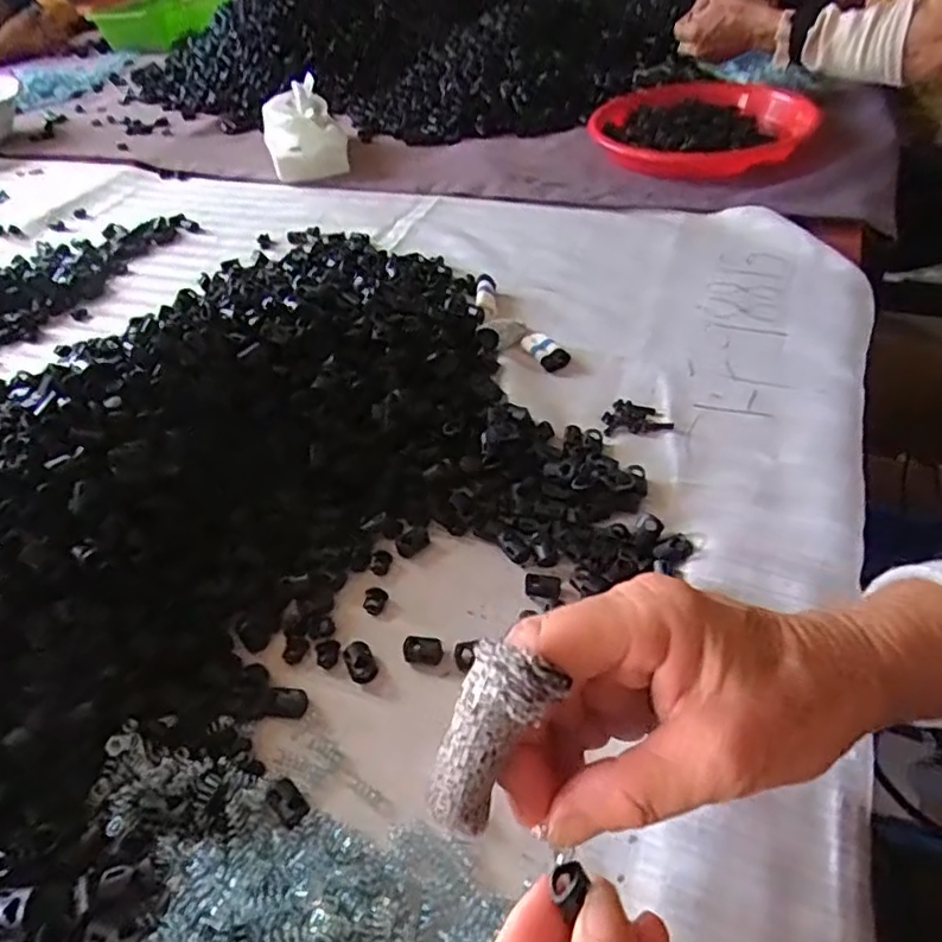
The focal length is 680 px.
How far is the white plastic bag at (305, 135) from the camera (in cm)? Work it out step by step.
Endpoints: (292, 81), (328, 179)
Physical size ≈ 12.5 cm
Size in pixels = √((328 - 292)² + (179 - 81)²) = 104 px
Distance = focal length · physical size / size in pixels = 680 · 12.5 / 104 = 81.7 cm
